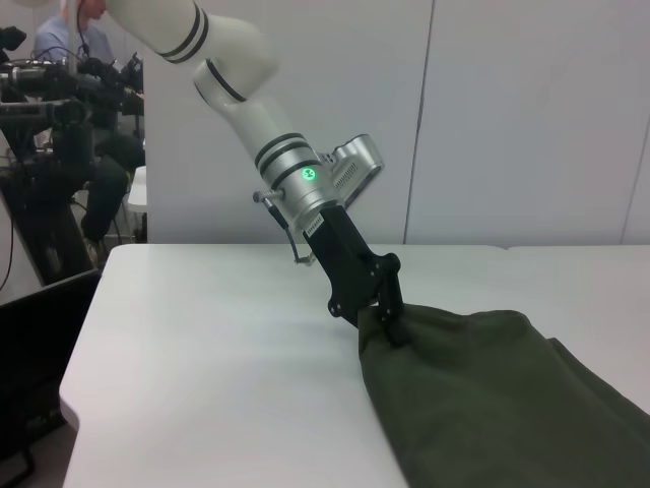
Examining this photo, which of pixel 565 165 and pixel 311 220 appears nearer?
pixel 311 220

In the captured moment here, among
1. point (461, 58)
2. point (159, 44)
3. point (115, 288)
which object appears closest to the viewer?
point (159, 44)

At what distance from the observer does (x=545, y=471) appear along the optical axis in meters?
0.457

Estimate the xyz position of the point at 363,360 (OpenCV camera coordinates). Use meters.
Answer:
(0.031, 0.110, 0.591)

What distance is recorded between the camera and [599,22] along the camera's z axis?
922mm

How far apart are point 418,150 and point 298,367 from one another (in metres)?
0.477

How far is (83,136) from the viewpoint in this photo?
1.548 meters

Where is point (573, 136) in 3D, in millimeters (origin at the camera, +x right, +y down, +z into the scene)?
(386, -173, 986)

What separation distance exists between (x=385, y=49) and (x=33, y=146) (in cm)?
108.8

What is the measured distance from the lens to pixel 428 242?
1.006 metres

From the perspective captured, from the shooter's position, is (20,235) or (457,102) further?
(20,235)

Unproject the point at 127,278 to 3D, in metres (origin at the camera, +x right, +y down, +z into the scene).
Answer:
(-0.252, 0.040, 0.766)

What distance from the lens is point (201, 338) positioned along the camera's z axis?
62.9 cm

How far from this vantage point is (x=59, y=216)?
1.877 metres

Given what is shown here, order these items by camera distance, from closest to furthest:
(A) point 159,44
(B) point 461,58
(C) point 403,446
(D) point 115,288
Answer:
(C) point 403,446 → (A) point 159,44 → (D) point 115,288 → (B) point 461,58

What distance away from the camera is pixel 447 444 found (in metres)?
0.478

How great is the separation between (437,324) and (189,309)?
27.6 cm

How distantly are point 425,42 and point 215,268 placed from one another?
43.9 centimetres

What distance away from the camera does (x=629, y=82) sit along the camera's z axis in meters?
0.968

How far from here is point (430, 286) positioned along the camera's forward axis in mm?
812

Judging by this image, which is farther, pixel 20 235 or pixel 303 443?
pixel 20 235

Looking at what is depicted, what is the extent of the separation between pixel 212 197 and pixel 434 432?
555 mm

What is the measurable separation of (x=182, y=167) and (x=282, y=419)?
51.0 centimetres
